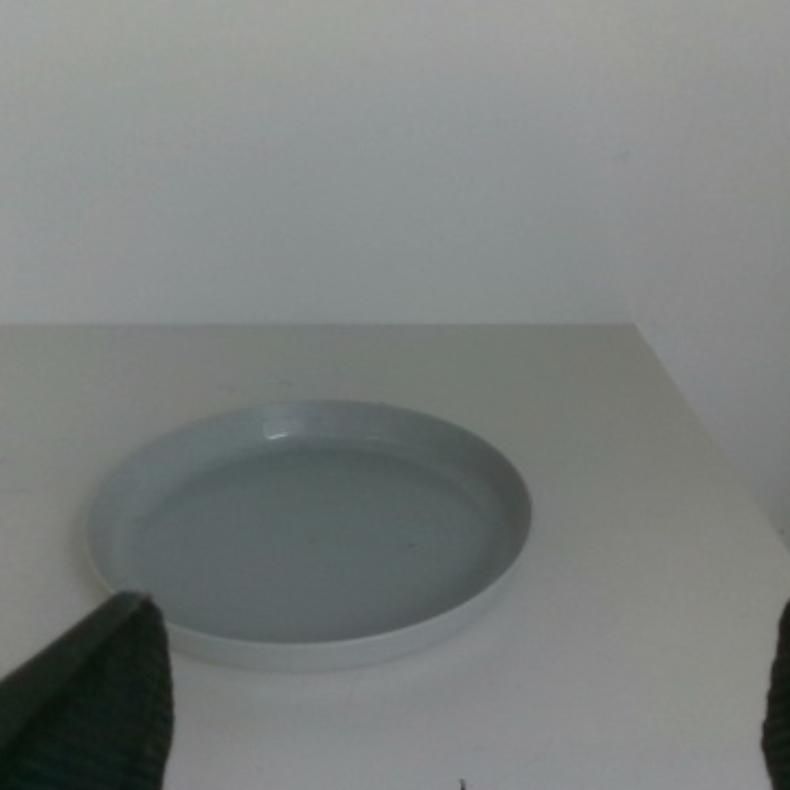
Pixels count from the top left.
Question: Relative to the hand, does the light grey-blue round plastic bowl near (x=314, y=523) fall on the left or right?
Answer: left

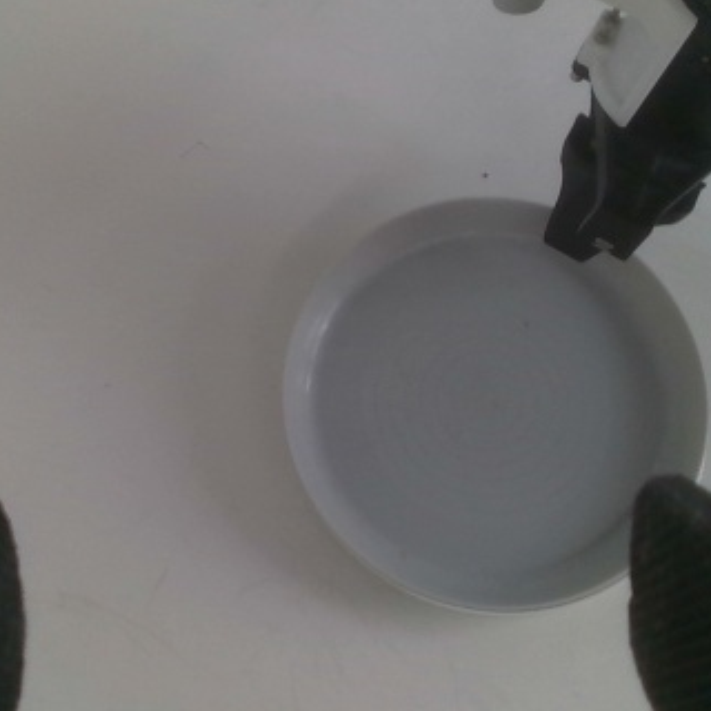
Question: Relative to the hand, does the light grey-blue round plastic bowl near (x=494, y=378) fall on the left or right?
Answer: right

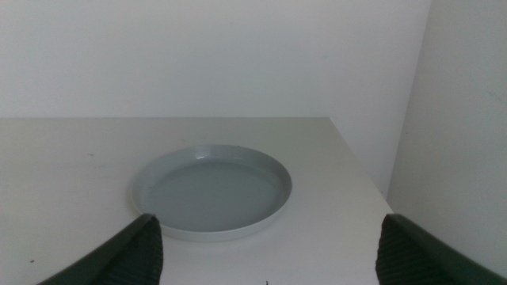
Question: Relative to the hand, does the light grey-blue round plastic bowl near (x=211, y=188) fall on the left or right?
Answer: left

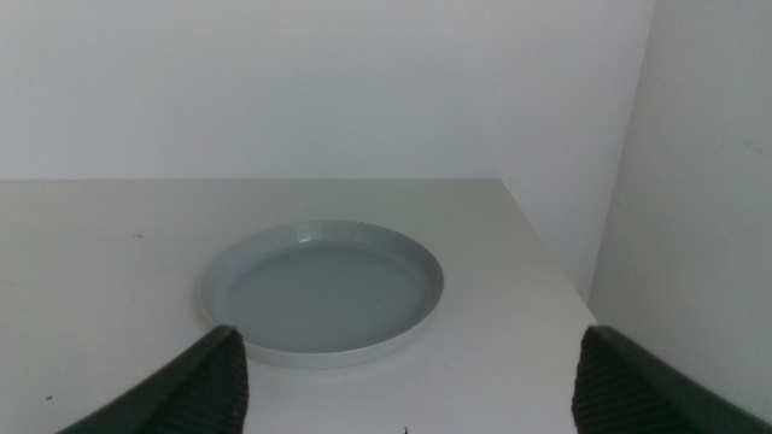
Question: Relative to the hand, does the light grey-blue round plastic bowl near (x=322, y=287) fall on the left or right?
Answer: left

